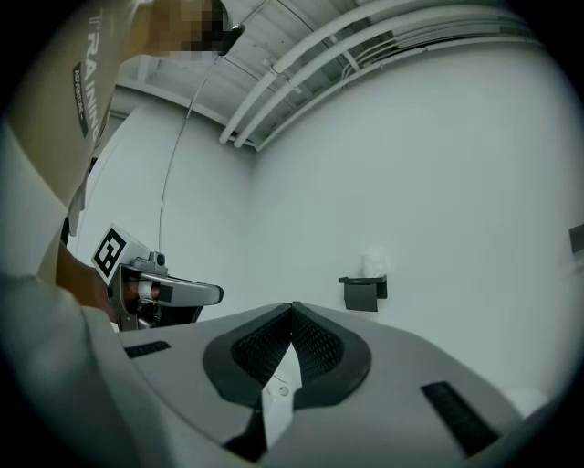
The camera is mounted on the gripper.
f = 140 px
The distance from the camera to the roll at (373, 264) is 45.5 centimetres.
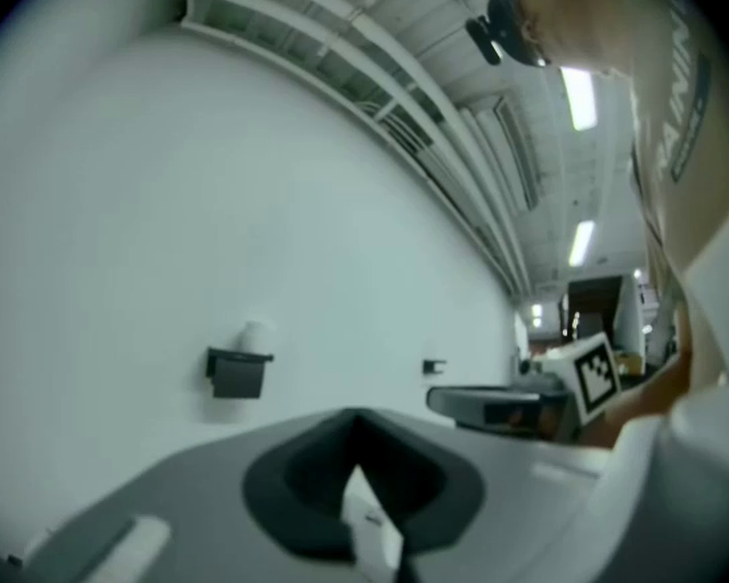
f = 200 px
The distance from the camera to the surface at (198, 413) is 40.4 centimetres.
